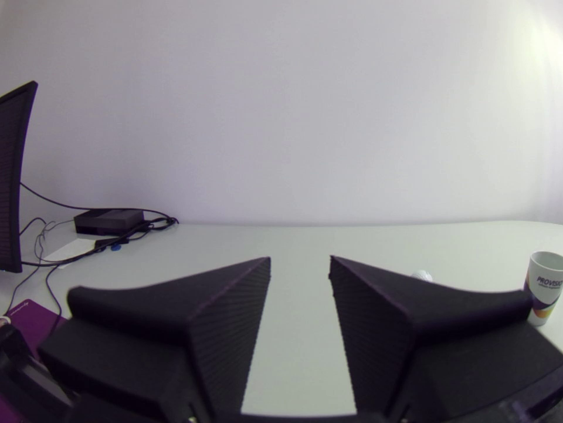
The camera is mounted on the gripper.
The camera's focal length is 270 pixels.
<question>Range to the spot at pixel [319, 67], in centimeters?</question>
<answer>66.9</answer>
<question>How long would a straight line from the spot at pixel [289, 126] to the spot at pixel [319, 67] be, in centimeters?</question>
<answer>19.3</answer>
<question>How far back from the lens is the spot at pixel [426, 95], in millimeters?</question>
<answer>660</answer>
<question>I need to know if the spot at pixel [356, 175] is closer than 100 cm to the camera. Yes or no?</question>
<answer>yes</answer>
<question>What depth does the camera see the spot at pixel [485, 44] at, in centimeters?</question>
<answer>57.5</answer>
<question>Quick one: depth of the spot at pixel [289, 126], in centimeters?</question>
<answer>72.4</answer>
